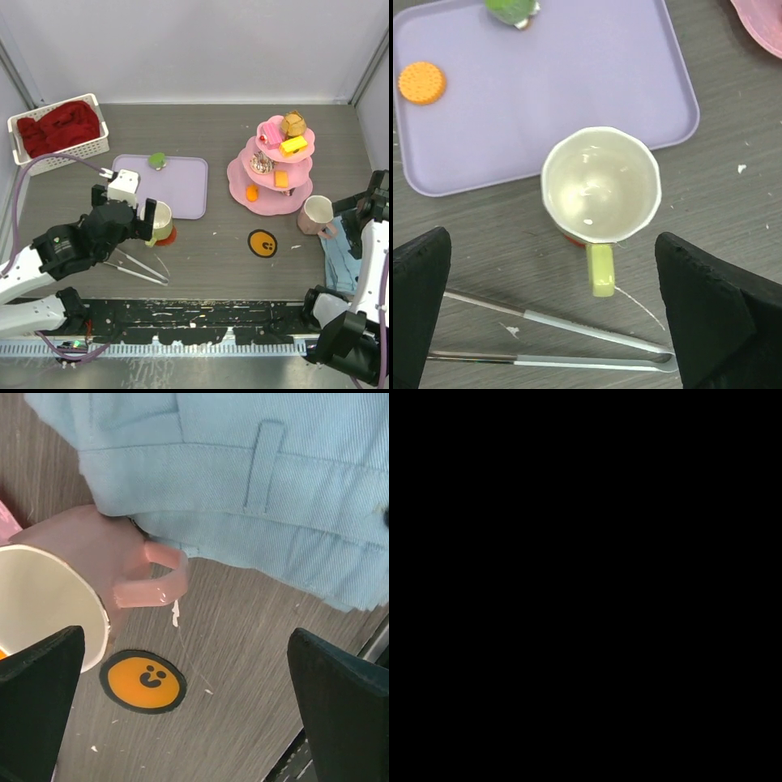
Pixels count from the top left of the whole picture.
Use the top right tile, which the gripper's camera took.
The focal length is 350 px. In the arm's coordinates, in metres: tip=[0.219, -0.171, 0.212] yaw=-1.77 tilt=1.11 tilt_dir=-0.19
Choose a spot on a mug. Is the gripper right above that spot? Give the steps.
Mug: at (600, 180)
Where the gripper would land: (556, 262)
Gap right in the image ≈ 0.044 m
Gap up in the image ≈ 0.076 m
Image right, in the arm's axes = (cos(yaw), sin(yaw)) = (cos(-1.77), sin(-1.77)) = (-0.198, -0.980)
Image up, in the arm's axes = (-sin(yaw), cos(yaw)) = (0.980, -0.198)
Move = gap right * image right + gap up * image up = 0.044 * (-0.198, -0.980) + 0.076 * (0.980, -0.198) = (0.066, -0.058) m
New position = tip + move = (0.219, -0.171) + (0.066, -0.058) = (0.285, -0.229) m
Distance to move = sqrt(0.066^2 + (-0.058)^2) = 0.088 m
Lined up (within 0.02 m)? 0.088 >= 0.02, so no
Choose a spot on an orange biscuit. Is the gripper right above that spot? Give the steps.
Orange biscuit: at (421, 82)
Where the gripper would land: (556, 262)
Gap right in the image ≈ -0.143 m
Gap up in the image ≈ 0.186 m
Image right, in the arm's axes = (cos(yaw), sin(yaw)) = (cos(-1.77), sin(-1.77)) = (-0.198, -0.980)
Image up, in the arm's axes = (-sin(yaw), cos(yaw)) = (0.980, -0.198)
Move = gap right * image right + gap up * image up = -0.143 * (-0.198, -0.980) + 0.186 * (0.980, -0.198) = (0.211, 0.103) m
New position = tip + move = (0.219, -0.171) + (0.211, 0.103) = (0.430, -0.068) m
Distance to move = sqrt(0.211^2 + 0.103^2) = 0.235 m
Lined up (within 0.02 m)? 0.235 >= 0.02, so no
